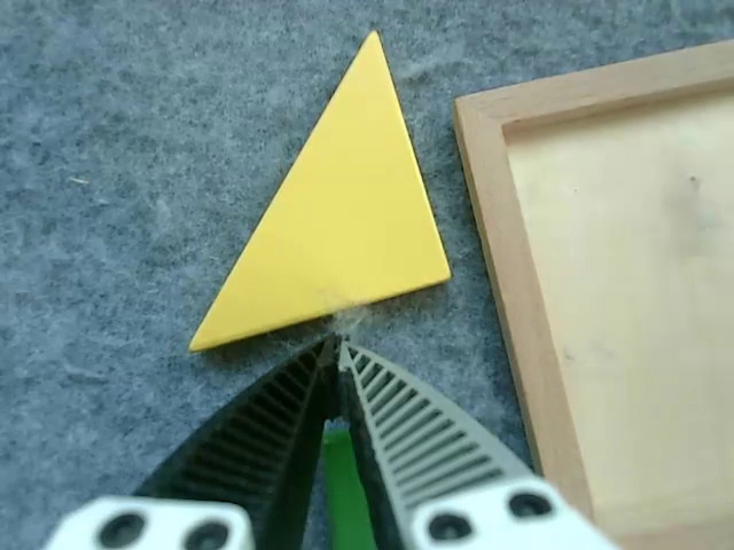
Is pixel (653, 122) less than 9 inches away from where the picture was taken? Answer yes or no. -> Yes
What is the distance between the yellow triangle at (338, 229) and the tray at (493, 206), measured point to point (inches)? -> Best guess: 1.6 inches.
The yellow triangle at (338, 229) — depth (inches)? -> About 5.1 inches from the camera.
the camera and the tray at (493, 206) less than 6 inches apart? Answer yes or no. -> Yes
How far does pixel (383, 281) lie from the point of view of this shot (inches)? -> Roughly 5.0 inches from the viewpoint.
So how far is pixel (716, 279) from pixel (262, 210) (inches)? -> Straight line: 4.6 inches.
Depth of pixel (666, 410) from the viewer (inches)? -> It's about 5.1 inches away.
